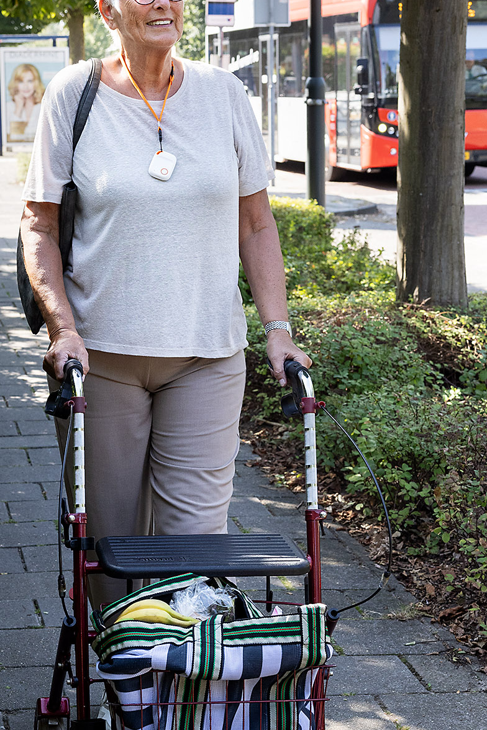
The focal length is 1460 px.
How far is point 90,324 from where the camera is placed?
3.64 meters

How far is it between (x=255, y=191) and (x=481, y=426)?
2.52 m

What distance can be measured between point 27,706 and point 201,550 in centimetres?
125

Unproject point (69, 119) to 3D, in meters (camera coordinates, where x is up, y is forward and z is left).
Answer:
(0.61, 3.61, 0.43)

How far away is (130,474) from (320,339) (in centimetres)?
397

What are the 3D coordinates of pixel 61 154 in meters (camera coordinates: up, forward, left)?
(0.52, 3.61, 0.45)

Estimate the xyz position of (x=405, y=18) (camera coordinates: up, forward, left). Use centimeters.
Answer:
(211, 893, -99)

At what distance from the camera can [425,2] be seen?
879 cm

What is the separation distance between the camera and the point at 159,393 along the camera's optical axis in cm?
376

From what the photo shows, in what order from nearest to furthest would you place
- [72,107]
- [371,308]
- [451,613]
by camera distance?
1. [72,107]
2. [451,613]
3. [371,308]

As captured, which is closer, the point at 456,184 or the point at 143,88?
the point at 143,88

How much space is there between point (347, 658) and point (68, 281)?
5.54 ft

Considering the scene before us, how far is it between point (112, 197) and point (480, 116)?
21.8 m

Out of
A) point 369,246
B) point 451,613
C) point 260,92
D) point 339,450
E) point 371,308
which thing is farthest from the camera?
point 260,92

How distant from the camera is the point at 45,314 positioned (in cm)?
360

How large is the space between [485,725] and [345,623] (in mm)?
899

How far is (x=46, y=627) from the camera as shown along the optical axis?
483 cm

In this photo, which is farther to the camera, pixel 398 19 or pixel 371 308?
pixel 398 19

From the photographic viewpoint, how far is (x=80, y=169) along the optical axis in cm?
360

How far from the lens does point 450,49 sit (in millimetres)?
8828

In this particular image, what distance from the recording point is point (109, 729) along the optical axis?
331 centimetres

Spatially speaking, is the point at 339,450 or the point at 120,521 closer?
the point at 120,521

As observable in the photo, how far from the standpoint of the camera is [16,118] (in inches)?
1097
